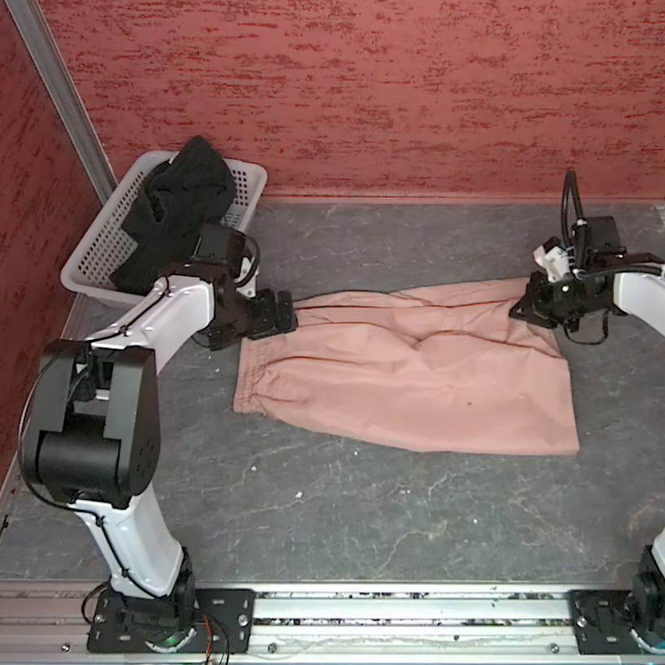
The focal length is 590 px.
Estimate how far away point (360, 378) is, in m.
0.937
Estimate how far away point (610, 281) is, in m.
0.746
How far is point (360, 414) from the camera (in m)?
0.891
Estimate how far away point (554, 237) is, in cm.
95.8
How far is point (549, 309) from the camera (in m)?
0.892
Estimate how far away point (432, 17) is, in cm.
94.6
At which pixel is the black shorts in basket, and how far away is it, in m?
(192, 189), 1.124 m
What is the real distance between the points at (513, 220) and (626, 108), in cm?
29.2
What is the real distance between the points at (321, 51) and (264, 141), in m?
0.237
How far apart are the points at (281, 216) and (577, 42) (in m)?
0.635
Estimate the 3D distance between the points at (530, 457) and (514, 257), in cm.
39.7
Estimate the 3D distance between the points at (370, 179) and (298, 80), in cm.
27.6
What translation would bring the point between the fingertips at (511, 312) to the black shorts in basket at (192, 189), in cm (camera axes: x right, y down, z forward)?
-57.4, -22.1, 13.1
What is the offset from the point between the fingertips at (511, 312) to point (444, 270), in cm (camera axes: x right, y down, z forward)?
-9.6, -6.7, 13.7
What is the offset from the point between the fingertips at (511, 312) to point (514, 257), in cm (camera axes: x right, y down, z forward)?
4.3, -9.2, 15.6
